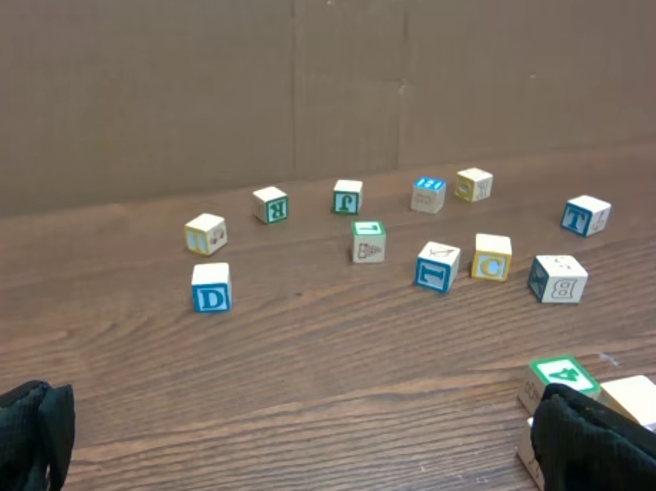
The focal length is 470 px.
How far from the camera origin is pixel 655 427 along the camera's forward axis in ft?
0.876

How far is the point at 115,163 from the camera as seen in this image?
569mm

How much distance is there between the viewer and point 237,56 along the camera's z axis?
550 mm

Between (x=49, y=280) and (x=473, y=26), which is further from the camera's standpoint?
(x=473, y=26)

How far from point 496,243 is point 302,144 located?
0.984 feet

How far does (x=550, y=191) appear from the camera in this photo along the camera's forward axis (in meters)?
0.603

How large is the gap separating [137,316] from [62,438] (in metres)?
0.311

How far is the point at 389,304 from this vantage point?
1.313ft

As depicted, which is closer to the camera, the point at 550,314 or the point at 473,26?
the point at 550,314

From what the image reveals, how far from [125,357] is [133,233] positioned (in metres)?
0.209

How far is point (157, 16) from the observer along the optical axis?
50.6cm

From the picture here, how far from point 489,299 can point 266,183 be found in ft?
1.131

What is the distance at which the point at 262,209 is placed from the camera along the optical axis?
0.522 metres

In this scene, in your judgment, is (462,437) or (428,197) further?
(428,197)

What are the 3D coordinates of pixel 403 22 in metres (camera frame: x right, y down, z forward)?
(0.093, -0.279, 0.586)

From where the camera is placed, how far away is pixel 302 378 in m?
0.325

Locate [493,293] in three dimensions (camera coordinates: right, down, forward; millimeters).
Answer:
(143, 41, 417)

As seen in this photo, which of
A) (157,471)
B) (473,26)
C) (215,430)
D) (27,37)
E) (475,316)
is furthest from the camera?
(473,26)

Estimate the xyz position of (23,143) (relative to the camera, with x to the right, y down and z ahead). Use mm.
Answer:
(-369, -124, 528)

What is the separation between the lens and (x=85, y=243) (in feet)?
1.608

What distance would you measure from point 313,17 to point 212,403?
0.456m

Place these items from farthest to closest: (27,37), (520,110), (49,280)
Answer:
(520,110) > (27,37) > (49,280)

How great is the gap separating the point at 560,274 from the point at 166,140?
460 mm
